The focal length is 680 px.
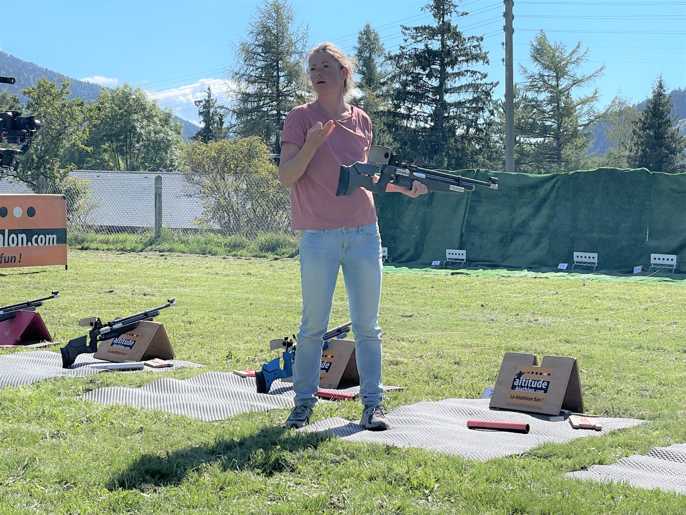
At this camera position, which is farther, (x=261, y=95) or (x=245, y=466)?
(x=261, y=95)

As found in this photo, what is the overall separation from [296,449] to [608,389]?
2633 millimetres

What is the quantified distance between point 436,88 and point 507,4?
1569 centimetres

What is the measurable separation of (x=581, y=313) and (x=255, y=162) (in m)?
11.9

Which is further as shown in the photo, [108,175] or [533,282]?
[108,175]

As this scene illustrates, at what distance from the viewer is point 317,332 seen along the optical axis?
396 cm

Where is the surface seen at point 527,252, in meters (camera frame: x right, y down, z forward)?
(4.13, -0.12, 15.25)

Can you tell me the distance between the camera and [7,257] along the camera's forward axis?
12438 millimetres

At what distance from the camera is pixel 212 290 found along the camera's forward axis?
10523 mm

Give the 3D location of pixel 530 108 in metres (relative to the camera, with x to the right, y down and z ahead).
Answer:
(13.27, -10.55, 48.38)

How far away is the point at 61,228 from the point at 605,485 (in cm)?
1226

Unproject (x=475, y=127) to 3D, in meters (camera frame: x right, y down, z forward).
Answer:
(7.76, -7.59, 39.91)

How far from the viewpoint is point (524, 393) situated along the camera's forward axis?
451cm

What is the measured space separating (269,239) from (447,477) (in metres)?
14.4

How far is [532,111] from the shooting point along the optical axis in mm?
48375

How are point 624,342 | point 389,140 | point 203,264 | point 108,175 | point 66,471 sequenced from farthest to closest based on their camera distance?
point 389,140
point 108,175
point 203,264
point 624,342
point 66,471

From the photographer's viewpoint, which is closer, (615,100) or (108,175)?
(108,175)

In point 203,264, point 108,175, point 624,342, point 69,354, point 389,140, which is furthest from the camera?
point 389,140

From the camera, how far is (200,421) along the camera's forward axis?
409 cm

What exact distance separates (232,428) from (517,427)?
1642mm

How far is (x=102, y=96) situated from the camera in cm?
4788

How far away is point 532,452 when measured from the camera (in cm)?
351

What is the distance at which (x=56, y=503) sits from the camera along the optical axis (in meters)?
2.88
